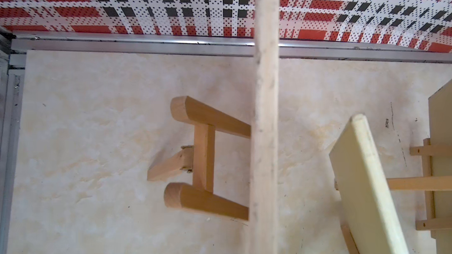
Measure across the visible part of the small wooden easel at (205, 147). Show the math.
True size ≈ 8.9 cm
Edges: (195, 210), (212, 107)
Apparent size = √((212 − 195)² + (210 − 107)²) = 104 px
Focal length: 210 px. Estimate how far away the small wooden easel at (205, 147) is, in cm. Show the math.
Depth = focal length × true size / apparent size = 210 × 8.9 / 104 = 18.0 cm
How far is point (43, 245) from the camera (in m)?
0.350
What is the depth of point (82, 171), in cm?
37.4
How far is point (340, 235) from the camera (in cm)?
43.2
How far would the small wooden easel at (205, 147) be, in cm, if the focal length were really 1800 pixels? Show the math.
Depth = focal length × true size / apparent size = 1800 × 8.9 / 104 = 154.0 cm
